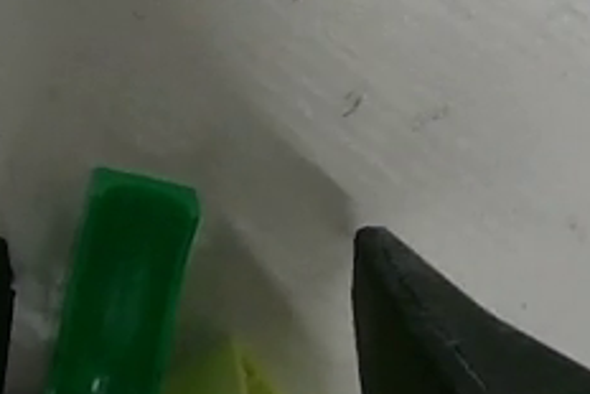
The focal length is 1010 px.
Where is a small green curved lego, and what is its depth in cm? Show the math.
Location: (118, 319)
Edges: (67, 290), (174, 313)
Size in the image = √((174 − 67)² + (313 − 290)²) = 109 px
Real size ≈ 1.6 cm
Depth = focal length × real size ÷ size in the image = 1010 × 1.6 ÷ 109 = 14.8 cm
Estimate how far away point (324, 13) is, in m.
0.146
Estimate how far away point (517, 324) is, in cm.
16.9
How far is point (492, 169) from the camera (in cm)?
15.8
